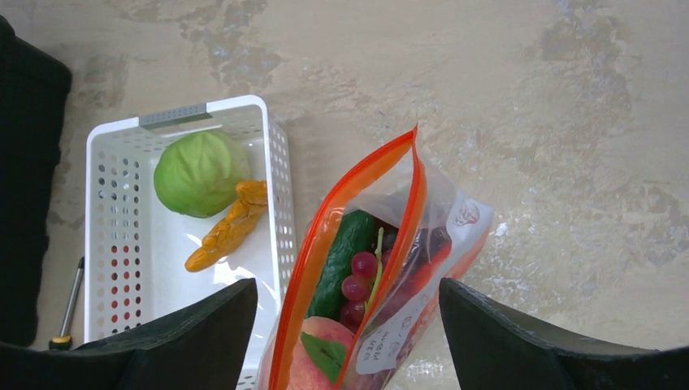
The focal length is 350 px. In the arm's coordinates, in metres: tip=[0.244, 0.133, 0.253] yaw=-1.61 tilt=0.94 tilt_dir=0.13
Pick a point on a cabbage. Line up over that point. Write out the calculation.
Cabbage: pixel (201, 166)
Going straight down, the gripper lands at: (396, 273)
Gap right in the picture ≈ -0.177 m
Gap up in the picture ≈ 0.104 m
Picture right, in the arm's axes = (cos(yaw), sin(yaw)) = (cos(-1.61), sin(-1.61)) = (-0.039, -0.999)
Picture up, in the arm's axes = (-sin(yaw), cos(yaw)) = (0.999, -0.039)
Move = gap right × picture right + gap up × picture up = -0.177 × (-0.039, -0.999) + 0.104 × (0.999, -0.039) = (0.111, 0.173) m
Goal = tip + move = (0.244, 0.133) + (0.111, 0.173) = (0.355, 0.306) m
Length of the move = √(0.111² + 0.173²) = 0.206 m
Lined up before moving (within 0.02 m)? 0.206 ≥ 0.02, so no
